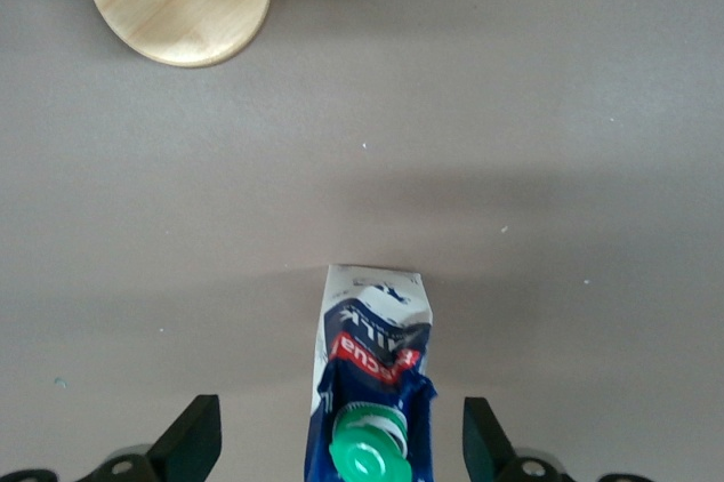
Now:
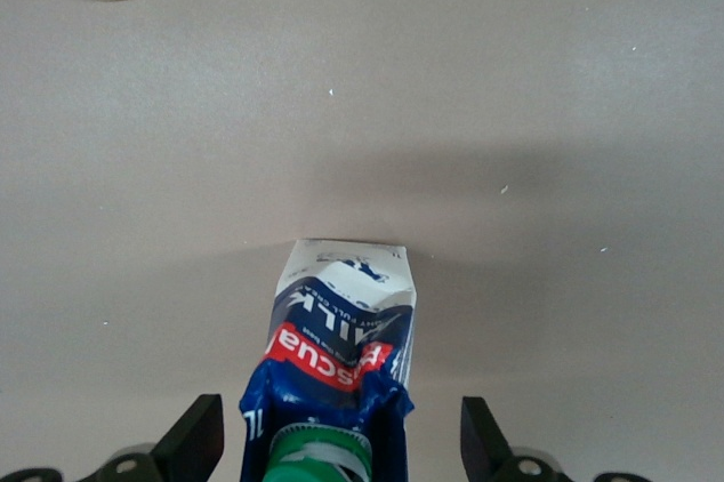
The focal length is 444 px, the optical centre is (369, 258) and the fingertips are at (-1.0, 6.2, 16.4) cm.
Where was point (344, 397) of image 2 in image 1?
[387, 386]
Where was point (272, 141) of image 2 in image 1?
[313, 182]
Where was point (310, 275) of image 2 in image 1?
[352, 297]
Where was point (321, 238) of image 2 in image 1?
[350, 264]
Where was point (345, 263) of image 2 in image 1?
[376, 287]
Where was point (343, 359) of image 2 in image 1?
[382, 361]
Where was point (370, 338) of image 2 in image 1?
[401, 346]
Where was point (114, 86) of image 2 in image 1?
[187, 135]
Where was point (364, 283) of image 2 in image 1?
[392, 304]
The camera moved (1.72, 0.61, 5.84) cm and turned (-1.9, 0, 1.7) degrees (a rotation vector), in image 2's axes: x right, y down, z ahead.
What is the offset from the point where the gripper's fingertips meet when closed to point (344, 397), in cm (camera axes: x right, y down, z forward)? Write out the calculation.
Same point in image 1: (387, 386)
Lens distortion: small
With the camera's turn undone = (387, 386) rotated by (1.9, 0, -1.7) degrees = (390, 370)
Parallax in x = 390 − 344 = 46 px
Pixels from centre = 390 − 369 = 21 px
Depth = (focal length × move right − pixels from centre × move ahead) / parallax = (444 × 1.72 − 21 × 5.84) / 46 = (763.68 − 122.64) / 46 = 641.04 / 46 = 13.9 cm
Right of the camera = (x − centre x) × depth / focal length = (344 − 369) × 13.9 / 444 = -0.8 cm
Down from the camera = (y − centre y) × depth / focal length = (397 − 258) × 13.9 / 444 = 4.4 cm
Offset = (right, down, depth) − fingertips = (-0.8, 4.4, 13.9) − (-1.0, 6.2, 16.4) = (0.2, -1.8, -2.5) cm
Between the fingers? no
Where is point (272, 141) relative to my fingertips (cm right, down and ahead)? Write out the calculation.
Same point in image 1: (313, 182)
Lens distortion: small
With the camera's turn undone = (313, 182) rotated by (1.9, 0, -1.7) degrees = (310, 168)
Parallax in x = 310 − 272 = 38 px
Pixels from centre = 310 − 369 = -59 px
Depth = (focal length × move right − pixels from centre × move ahead) / parallax = (444 × 1.72 − (-59) × 5.84) / 38 = (763.68 − (-344.56)) / 38 = 1108.24 / 38 = 29.2 cm
Right of the camera = (x − centre x) × depth / focal length = (272 − 369) × 29.2 / 444 = -6.4 cm
Down from the camera = (y − centre y) × depth / focal length = (141 − 258) × 29.2 / 444 = -7.7 cm
Offset = (right, down, depth) − fingertips = (-6.4, -7.7, 29.2) − (-1.0, 6.2, 16.4) = (-5.4, -13.9, 12.8) cm
Between the fingers? no
